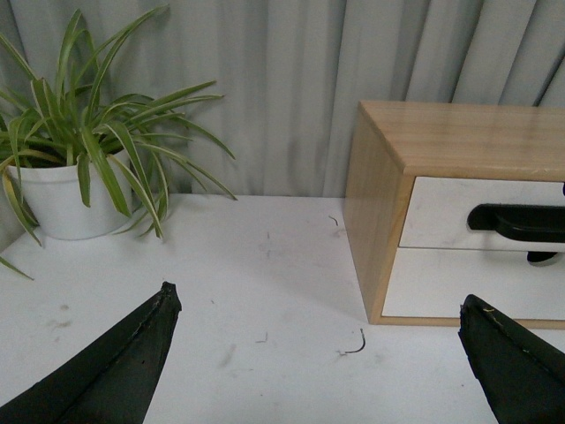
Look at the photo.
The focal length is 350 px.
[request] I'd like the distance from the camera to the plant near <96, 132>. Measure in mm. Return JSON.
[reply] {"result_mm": 479}
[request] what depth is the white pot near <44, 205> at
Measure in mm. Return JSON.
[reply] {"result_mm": 505}
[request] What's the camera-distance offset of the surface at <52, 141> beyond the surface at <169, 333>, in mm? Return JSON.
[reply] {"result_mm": 416}
